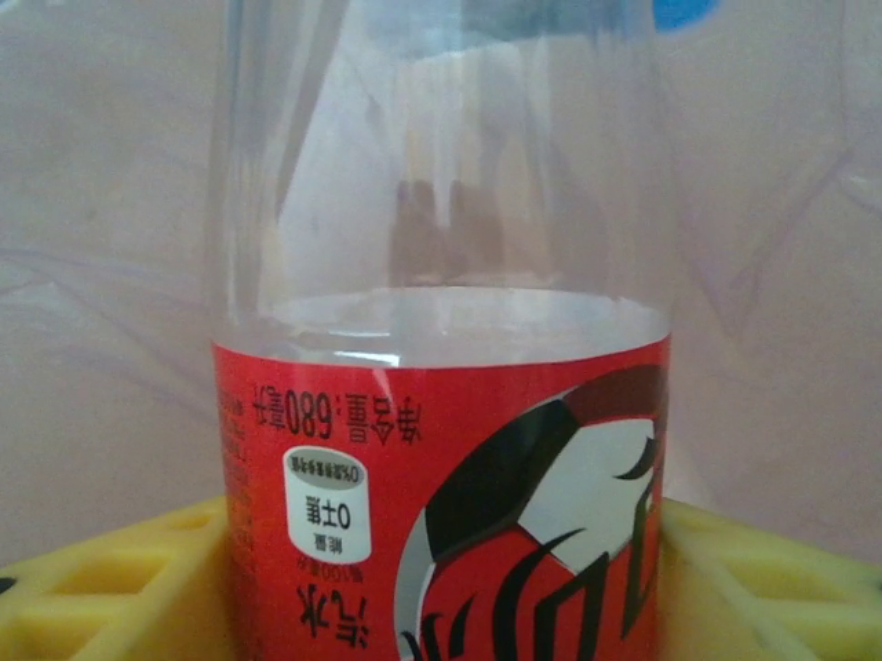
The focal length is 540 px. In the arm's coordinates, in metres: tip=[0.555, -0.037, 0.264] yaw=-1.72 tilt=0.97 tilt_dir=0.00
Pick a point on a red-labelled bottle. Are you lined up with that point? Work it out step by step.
Red-labelled bottle: pixel (441, 482)
Going straight down, the gripper lands at: (445, 523)
Offset right in the image ≈ 0.009 m
Offset up in the image ≈ -0.003 m
Image right, in the arm's axes = (cos(yaw), sin(yaw)) = (cos(-1.72), sin(-1.72)) = (-0.149, -0.989)
Image up, in the arm's axes = (-sin(yaw), cos(yaw)) = (0.989, -0.149)
Move = offset right · image right + offset up · image up = 0.009 · (-0.149, -0.989) + (-0.003) · (0.989, -0.149) = (-0.004, -0.008) m
New position = tip + move = (0.555, -0.037) + (-0.004, -0.008) = (0.551, -0.045) m
Length of the move = √((-0.004)² + (-0.008)²) = 0.009 m
Lined up (within 0.02 m)? 0.009 < 0.02, so yes
